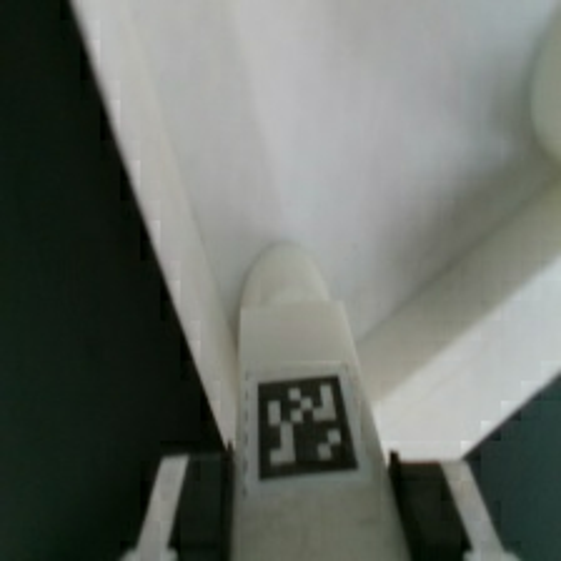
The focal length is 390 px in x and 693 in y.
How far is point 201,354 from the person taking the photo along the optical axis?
0.122 m

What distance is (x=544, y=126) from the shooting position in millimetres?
145

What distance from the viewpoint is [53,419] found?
146 mm

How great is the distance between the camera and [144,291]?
142 millimetres

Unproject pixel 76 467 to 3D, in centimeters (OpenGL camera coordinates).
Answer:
(-7.9, -4.1, -15.1)

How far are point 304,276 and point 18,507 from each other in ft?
0.393

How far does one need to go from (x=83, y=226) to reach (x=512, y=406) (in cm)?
14.9

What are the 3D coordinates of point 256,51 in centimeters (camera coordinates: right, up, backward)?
(-0.9, 4.2, -13.2)

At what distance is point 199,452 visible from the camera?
0.156 metres

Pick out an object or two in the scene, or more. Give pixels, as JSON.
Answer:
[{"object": "leg", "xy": [306, 376]}]

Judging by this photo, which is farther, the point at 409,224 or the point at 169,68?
the point at 409,224

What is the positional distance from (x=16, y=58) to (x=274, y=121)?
0.268 ft

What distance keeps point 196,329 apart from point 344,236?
5.9 cm

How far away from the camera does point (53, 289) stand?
0.452 ft

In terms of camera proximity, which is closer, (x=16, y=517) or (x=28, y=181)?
(x=28, y=181)

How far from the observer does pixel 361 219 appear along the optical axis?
0.148m

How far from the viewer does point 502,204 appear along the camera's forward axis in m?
0.154
